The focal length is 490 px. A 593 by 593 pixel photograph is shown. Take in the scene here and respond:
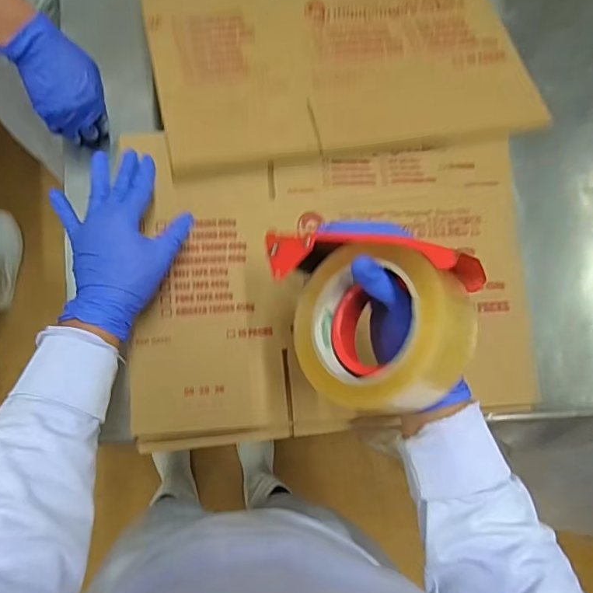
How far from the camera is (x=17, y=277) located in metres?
1.236

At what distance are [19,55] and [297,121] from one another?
11.74 inches

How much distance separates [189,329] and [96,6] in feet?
1.616

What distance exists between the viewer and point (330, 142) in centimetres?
55.5

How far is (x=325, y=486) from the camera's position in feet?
2.630

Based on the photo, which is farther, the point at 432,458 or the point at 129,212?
the point at 129,212

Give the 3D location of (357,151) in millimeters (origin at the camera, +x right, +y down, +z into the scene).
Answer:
(64, -156, 554)

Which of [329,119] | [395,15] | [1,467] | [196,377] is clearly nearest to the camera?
[1,467]

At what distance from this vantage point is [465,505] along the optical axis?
1.123 feet

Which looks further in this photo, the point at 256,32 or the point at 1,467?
the point at 256,32

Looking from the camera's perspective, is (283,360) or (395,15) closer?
(283,360)

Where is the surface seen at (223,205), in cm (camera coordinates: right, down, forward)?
(-7.7, -9.2, 50.6)

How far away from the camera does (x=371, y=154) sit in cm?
55.5

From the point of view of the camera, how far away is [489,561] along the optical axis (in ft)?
1.077

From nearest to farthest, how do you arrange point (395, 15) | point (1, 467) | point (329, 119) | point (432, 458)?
point (1, 467) < point (432, 458) < point (329, 119) < point (395, 15)

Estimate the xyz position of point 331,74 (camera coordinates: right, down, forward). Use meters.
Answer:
(0.036, -0.248, 0.581)

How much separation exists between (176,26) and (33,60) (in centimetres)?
15.9

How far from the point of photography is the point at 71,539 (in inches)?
11.81

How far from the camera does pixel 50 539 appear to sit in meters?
0.289

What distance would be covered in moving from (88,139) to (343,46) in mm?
322

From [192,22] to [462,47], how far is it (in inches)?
12.08

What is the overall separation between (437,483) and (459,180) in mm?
340

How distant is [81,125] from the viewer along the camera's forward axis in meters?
0.568
